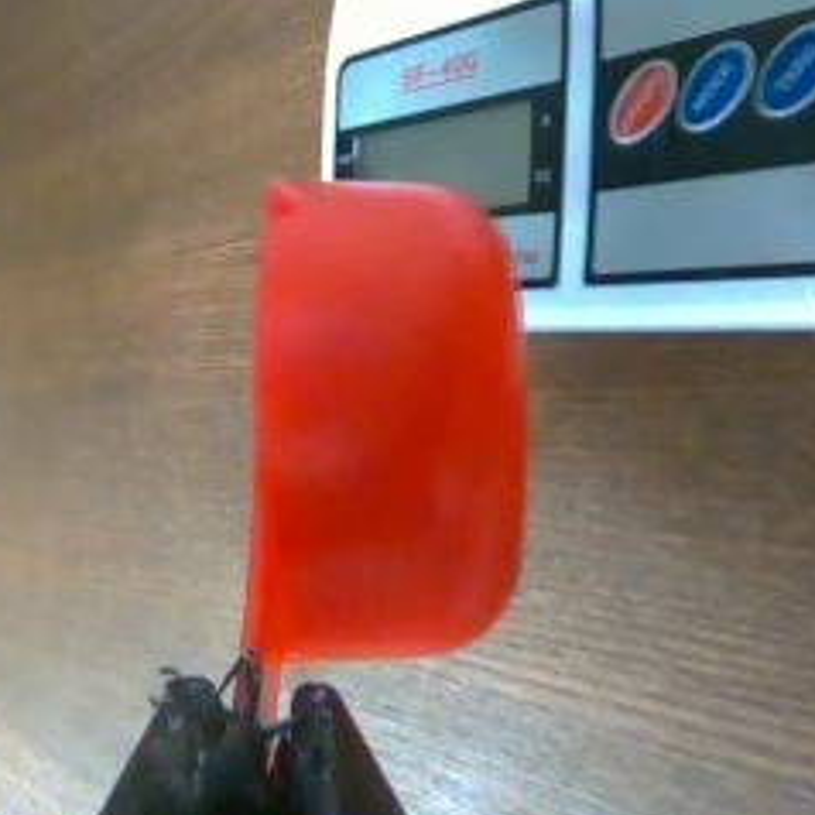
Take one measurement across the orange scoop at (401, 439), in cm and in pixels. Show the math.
True span ~ 2.4 cm
Edges: (255, 434), (525, 444)
Apparent span = sqrt((525 - 255)**2 + (444 - 434)**2) = 270 px
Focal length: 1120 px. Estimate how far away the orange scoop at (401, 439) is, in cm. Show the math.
Depth = focal length * true span / apparent span = 1120 * 2.4 / 270 = 10.0 cm
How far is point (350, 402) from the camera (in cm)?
9.5
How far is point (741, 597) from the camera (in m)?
0.182
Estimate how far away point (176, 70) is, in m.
0.375
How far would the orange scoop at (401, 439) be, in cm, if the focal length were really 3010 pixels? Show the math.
Depth = focal length * true span / apparent span = 3010 * 2.4 / 270 = 26.8 cm
